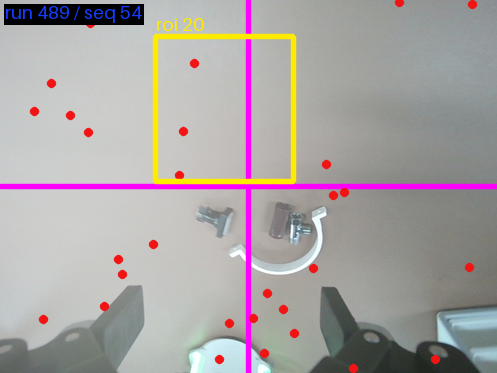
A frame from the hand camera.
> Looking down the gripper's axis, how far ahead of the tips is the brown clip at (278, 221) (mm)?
Roughly 367 mm.
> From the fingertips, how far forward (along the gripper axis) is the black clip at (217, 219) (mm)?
Roughly 383 mm.
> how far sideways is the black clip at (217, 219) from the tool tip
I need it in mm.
Left: 51 mm.
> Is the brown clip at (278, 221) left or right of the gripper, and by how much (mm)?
Right: 58 mm.
